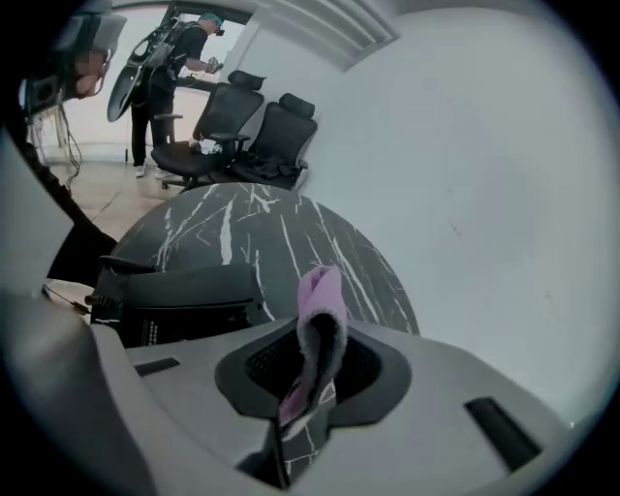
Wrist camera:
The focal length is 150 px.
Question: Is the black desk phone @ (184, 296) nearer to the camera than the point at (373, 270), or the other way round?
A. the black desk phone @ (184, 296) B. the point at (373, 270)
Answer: A

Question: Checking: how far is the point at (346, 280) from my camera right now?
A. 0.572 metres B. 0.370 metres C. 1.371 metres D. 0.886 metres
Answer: B

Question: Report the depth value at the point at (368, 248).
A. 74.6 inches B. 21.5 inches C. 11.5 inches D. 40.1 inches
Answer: B

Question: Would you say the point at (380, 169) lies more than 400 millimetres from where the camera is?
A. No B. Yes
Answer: B

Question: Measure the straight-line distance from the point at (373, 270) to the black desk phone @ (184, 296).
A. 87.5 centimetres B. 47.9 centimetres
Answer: B

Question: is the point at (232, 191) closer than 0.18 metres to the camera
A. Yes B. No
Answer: B

